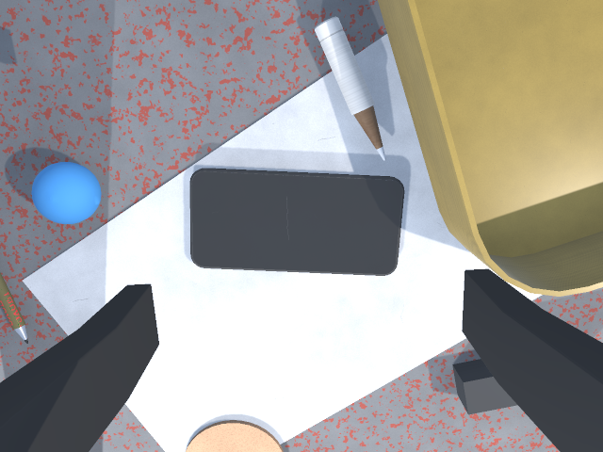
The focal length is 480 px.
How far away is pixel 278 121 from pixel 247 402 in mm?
225

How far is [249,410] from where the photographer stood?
392mm

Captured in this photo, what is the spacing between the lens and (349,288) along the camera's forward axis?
0.368m

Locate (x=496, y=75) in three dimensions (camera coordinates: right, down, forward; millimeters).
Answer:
(134, -103, 328)

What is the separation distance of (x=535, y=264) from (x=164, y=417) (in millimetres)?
312

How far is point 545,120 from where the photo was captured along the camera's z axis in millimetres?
335

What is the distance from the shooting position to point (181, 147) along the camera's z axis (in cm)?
34.4

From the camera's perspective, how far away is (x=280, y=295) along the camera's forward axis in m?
0.369

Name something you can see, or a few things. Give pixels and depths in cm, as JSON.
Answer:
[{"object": "bin", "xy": [560, 132], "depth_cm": 33.7}, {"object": "ball", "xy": [66, 193], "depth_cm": 31.1}, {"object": "marker", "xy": [350, 78], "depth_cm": 31.5}, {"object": "phone", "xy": [295, 221], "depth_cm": 34.7}]

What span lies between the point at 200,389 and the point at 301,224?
161 millimetres

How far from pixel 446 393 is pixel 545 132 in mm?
216

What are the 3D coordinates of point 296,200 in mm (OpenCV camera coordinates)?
(-4, -19, 343)

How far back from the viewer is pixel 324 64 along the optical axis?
1.086 feet

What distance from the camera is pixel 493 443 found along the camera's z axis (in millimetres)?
401

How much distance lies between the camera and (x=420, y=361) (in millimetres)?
382
